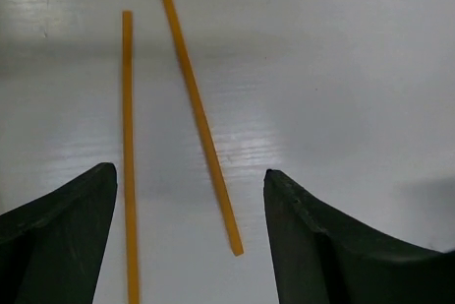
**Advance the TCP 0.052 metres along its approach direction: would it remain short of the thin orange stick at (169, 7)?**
Yes.

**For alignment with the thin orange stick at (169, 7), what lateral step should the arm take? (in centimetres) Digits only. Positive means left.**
+1.2

